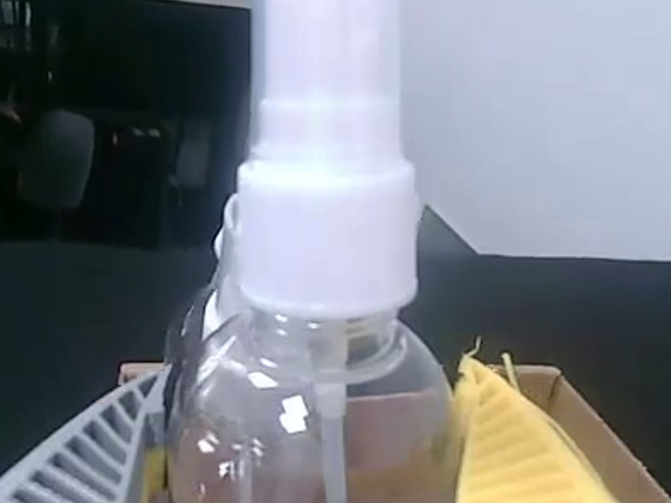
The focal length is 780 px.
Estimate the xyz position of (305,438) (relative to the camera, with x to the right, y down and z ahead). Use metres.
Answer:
(-0.004, 0.025, 0.106)

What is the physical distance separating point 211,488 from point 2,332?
0.266 m

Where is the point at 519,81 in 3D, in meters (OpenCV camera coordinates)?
(0.285, -0.265, 1.233)

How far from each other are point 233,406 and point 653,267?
50.9 cm

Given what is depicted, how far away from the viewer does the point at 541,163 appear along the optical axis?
1.192 metres

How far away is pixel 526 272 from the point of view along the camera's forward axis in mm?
509

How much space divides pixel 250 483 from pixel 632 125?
101.5cm

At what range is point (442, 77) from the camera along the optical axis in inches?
56.53

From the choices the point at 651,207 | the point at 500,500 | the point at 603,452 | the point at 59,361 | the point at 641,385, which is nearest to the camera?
the point at 500,500

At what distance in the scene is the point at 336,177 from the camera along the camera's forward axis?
99 mm

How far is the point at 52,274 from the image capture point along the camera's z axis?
39.2 cm

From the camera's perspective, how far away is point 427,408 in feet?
0.371

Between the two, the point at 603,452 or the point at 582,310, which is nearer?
the point at 603,452

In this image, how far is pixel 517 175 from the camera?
1242 mm

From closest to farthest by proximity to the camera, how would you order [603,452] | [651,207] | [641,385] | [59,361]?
[603,452] < [59,361] < [641,385] < [651,207]

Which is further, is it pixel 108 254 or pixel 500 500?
pixel 108 254

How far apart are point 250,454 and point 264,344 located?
0.015m

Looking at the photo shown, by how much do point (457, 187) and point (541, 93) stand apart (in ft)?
0.884

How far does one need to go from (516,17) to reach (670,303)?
82.8 centimetres

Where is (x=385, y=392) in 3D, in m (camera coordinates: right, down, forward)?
(0.007, 0.020, 0.109)

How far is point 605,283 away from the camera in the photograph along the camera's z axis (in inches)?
20.48

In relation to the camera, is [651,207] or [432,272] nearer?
[432,272]

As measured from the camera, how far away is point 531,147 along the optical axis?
47.71 inches
